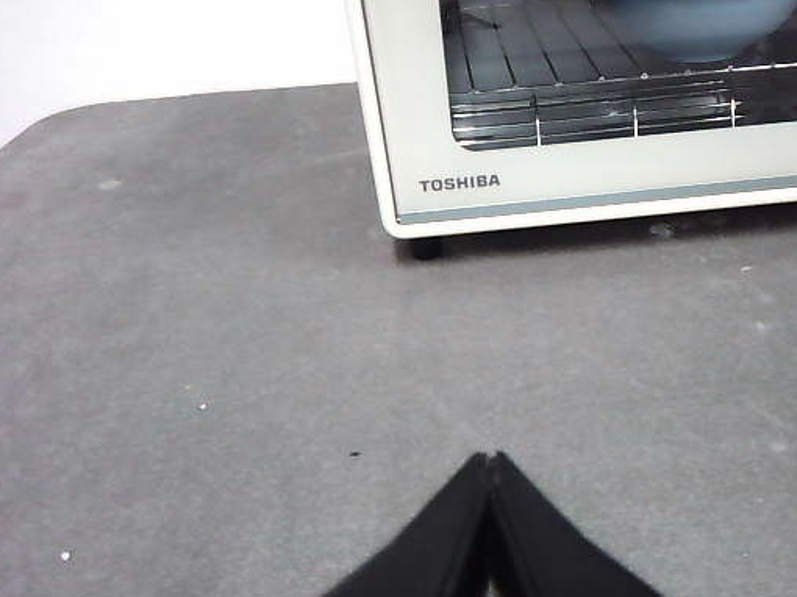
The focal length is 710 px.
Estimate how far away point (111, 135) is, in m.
0.617
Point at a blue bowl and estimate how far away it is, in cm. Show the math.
Pixel: (702, 2)
Opposite edges: (614, 9), (794, 9)
Size in pixels = 794 − 614 = 180 px
Real size ≈ 8.4 cm
Distance = focal length × real size / size in pixels = 710 × 8.4 / 180 = 33.1 cm
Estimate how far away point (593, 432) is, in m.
0.290
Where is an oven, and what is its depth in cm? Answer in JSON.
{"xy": [664, 83], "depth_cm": 34.8}
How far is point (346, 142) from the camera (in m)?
0.569
